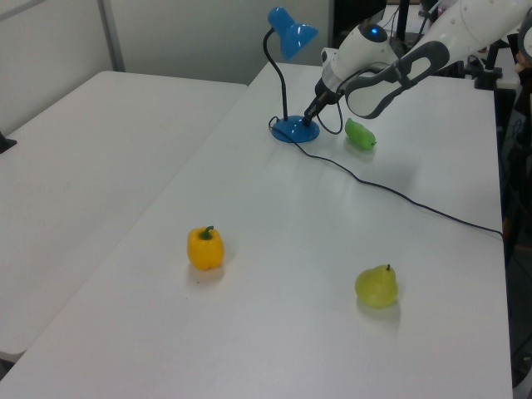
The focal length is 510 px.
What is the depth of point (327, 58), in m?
1.282
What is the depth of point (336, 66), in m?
1.235
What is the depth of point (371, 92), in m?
1.123
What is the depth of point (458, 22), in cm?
98.8
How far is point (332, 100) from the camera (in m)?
1.321
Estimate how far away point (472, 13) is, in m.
0.964
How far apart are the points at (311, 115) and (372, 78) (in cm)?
26.5
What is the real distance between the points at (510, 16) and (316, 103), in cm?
52.8
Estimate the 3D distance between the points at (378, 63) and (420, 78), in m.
0.153
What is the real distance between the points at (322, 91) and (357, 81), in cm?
18.1
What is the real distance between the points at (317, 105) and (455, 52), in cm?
41.3
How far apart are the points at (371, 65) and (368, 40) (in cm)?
6.8
